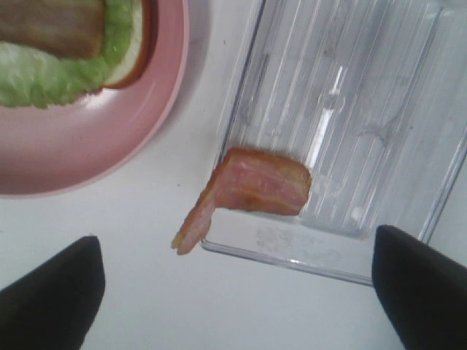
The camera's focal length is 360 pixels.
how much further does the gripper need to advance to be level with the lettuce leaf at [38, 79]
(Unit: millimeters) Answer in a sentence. The gripper's remaining advance to be level with the lettuce leaf at [38, 79] is 106mm.
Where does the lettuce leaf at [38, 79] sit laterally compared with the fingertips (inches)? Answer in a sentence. The lateral shift required before the jaws line up with the lettuce leaf at [38, 79] is 4in to the left.
